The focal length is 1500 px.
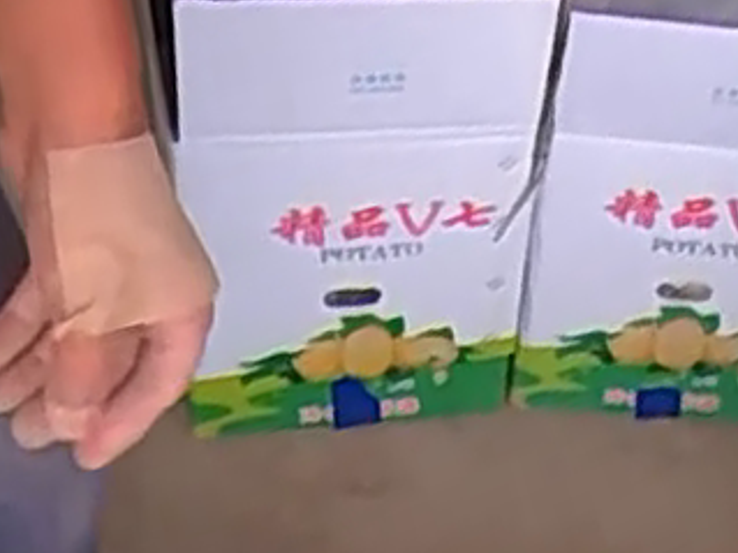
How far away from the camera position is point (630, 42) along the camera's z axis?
43.17 inches

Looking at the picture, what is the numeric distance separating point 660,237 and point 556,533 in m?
0.285

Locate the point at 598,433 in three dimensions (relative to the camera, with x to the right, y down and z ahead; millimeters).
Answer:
(204, 140, 1335)

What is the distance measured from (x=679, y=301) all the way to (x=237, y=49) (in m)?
0.424

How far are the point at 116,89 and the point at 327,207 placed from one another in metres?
0.633

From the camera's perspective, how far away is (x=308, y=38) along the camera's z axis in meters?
1.069

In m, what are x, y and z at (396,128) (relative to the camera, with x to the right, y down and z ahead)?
(0.020, -0.106, 1.072)

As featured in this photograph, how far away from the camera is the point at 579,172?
113.8 cm

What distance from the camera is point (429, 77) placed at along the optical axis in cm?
105.4

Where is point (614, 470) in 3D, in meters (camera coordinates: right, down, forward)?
(0.216, 0.171, 1.321)

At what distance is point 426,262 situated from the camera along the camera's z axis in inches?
47.24

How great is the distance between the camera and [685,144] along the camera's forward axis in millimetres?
1083

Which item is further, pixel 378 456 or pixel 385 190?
pixel 378 456

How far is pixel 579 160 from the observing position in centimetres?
113.0

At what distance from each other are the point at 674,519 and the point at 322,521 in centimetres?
30.4

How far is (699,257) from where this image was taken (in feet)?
3.930

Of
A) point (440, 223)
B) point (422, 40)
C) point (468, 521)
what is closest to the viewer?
point (422, 40)

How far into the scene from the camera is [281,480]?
133.8 cm

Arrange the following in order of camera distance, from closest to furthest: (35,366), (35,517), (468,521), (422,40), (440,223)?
(35,366) < (35,517) < (422,40) < (440,223) < (468,521)

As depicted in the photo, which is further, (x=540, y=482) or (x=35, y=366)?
(x=540, y=482)

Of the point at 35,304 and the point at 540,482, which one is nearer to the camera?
the point at 35,304

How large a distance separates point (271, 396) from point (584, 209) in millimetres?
311

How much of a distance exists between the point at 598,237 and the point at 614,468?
241mm
